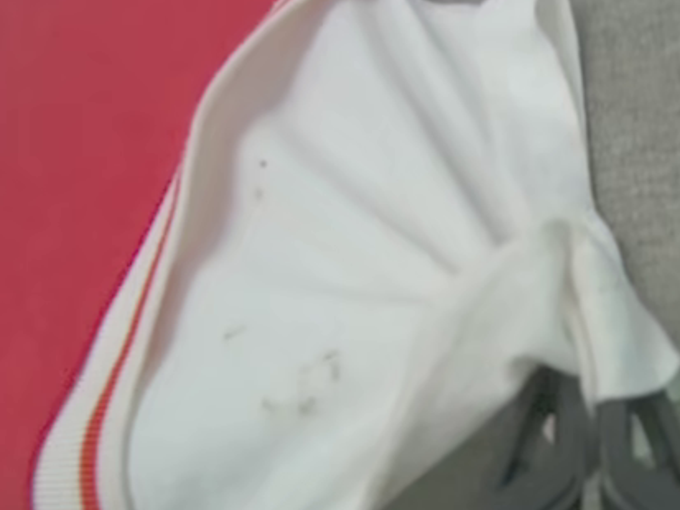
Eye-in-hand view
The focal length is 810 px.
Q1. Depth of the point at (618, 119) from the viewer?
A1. about 144 mm

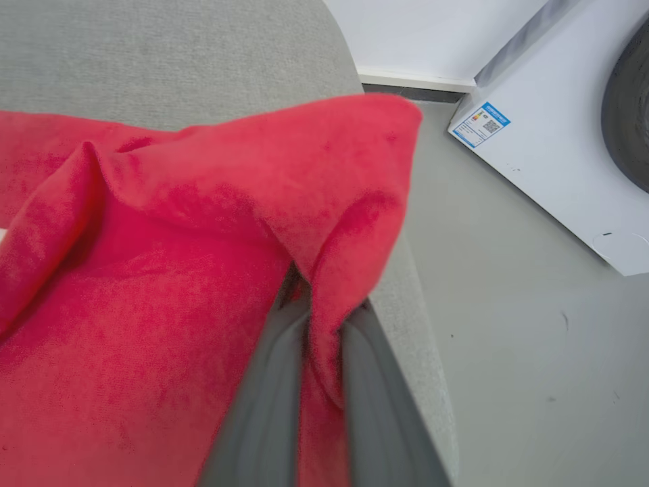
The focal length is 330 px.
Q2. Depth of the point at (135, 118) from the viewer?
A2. about 184 mm

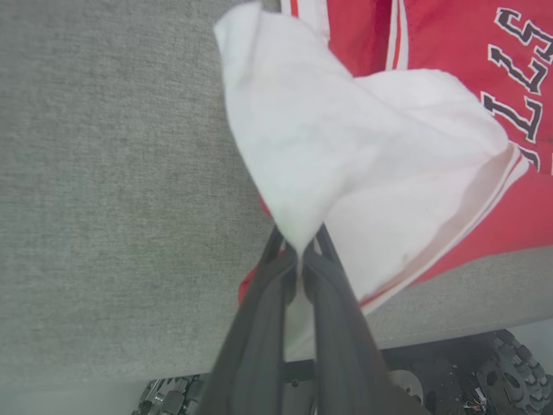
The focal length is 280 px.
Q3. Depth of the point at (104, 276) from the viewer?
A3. about 135 mm

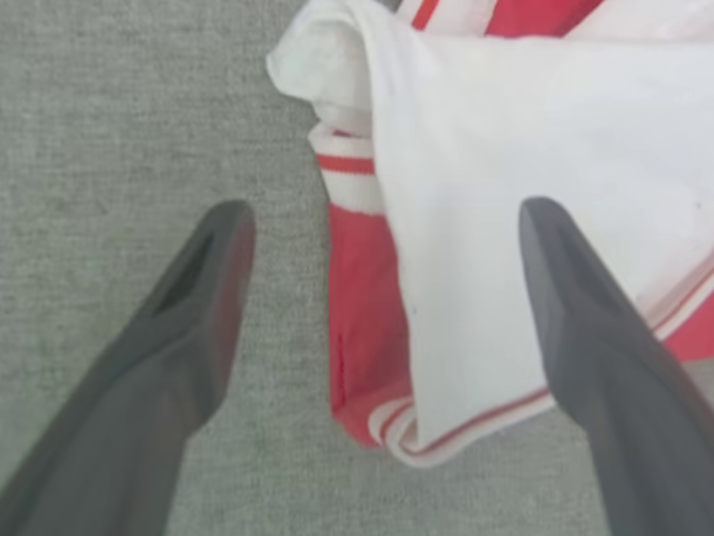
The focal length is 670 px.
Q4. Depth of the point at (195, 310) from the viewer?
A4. about 88 mm

